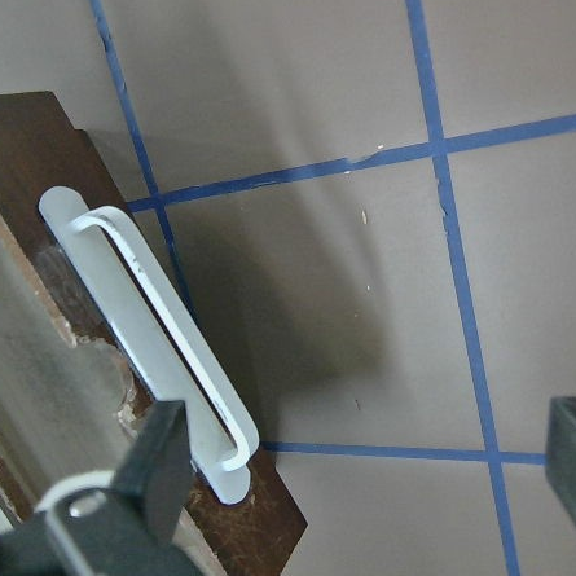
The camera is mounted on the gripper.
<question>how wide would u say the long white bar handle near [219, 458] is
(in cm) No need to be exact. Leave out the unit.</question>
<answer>4</answer>
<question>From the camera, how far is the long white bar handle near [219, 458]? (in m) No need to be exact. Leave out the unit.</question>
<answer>0.34</answer>
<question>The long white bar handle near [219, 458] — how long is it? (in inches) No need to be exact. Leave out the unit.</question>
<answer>8</answer>
